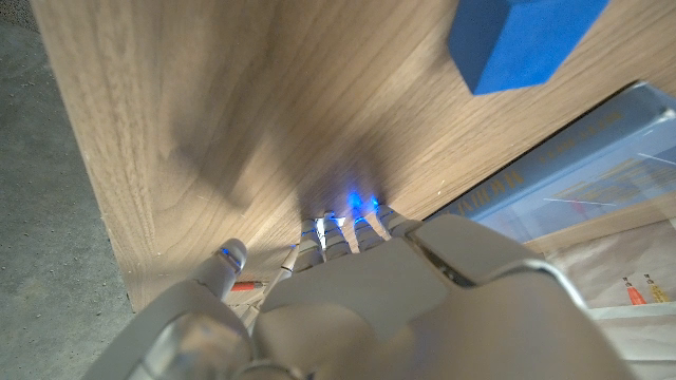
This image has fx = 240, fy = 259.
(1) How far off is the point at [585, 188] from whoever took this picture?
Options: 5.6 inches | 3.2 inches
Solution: 5.6 inches
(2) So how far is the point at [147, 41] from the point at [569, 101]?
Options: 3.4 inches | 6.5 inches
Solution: 6.5 inches
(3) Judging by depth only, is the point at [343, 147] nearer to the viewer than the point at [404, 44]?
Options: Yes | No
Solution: No
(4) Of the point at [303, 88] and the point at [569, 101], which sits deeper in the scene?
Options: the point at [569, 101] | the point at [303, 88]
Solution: the point at [569, 101]
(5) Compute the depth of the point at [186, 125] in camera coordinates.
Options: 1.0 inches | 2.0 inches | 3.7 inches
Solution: 3.7 inches
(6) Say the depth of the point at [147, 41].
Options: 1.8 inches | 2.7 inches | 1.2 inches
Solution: 2.7 inches
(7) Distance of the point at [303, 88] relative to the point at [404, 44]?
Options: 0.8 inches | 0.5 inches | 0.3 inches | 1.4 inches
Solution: 1.4 inches
